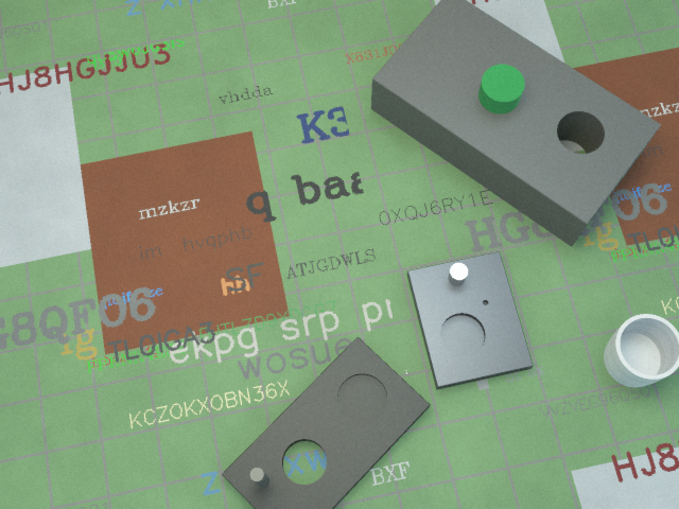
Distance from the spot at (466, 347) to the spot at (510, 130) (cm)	16 centimetres
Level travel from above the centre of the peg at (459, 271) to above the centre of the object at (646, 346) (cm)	14 centimetres
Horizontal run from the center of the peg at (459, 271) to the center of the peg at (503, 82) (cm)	13 centimetres
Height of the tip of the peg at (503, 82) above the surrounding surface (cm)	2 centimetres
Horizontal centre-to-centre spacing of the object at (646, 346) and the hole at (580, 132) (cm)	16 centimetres
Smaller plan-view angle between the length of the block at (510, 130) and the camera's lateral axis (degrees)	38°
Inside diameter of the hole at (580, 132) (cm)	3 centimetres
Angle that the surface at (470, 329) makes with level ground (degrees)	0°
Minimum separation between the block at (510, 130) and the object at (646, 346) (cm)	7 centimetres
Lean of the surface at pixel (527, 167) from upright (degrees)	90°
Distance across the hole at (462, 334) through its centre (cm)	3 centimetres
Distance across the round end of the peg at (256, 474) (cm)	1 centimetre
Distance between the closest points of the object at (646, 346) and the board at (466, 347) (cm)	5 centimetres
